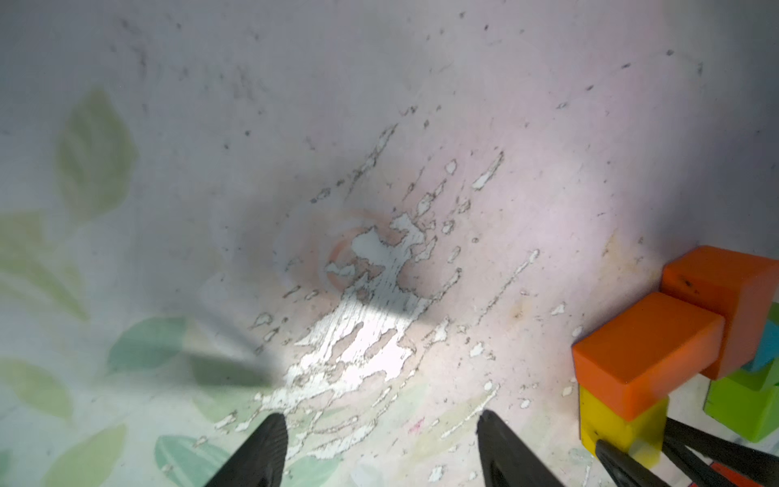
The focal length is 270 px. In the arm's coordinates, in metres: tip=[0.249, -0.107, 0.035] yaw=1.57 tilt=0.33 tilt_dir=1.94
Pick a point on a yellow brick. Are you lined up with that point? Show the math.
Yellow brick: at (637, 437)
Spot straight below the gripper: (368, 364)
Offset right in the picture ≈ 0.139 m
Offset up in the picture ≈ -0.056 m
Picture right, in the arm's axes = (cos(yaw), sin(yaw)) = (cos(1.57), sin(1.57)) = (0.001, 1.000)
Picture up, in the arm's axes = (-sin(yaw), cos(yaw)) = (-1.000, 0.001)
Move = offset right × picture right + offset up × picture up = 0.139 × (0.001, 1.000) + (-0.056) × (-1.000, 0.001) = (0.056, 0.139) m
New position = tip + move = (0.249, -0.107) + (0.056, 0.139) = (0.305, 0.032) m
Length of the move = √(0.056² + 0.139²) = 0.150 m
Lined up (within 0.02 m)? 0.150 ≥ 0.02, so no
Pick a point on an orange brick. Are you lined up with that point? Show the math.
Orange brick: at (658, 343)
Spot straight below the gripper: (368, 364)
Offset right in the picture ≈ 0.138 m
Offset up in the picture ≈ -0.003 m
Picture right, in the arm's axes = (cos(yaw), sin(yaw)) = (cos(1.57), sin(1.57)) = (0.001, 1.000)
Picture up, in the arm's axes = (-sin(yaw), cos(yaw)) = (-1.000, 0.001)
Move = offset right × picture right + offset up × picture up = 0.138 × (0.001, 1.000) + (-0.003) × (-1.000, 0.001) = (0.003, 0.138) m
New position = tip + move = (0.249, -0.107) + (0.003, 0.138) = (0.252, 0.031) m
Length of the move = √(0.003² + 0.138²) = 0.138 m
Lined up (within 0.02 m)? 0.138 ≥ 0.02, so no
